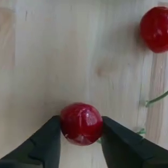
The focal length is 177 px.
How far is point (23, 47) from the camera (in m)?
0.10
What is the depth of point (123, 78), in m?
0.11
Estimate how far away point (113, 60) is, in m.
0.11
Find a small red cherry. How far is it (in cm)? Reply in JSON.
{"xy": [81, 124], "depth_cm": 9.3}
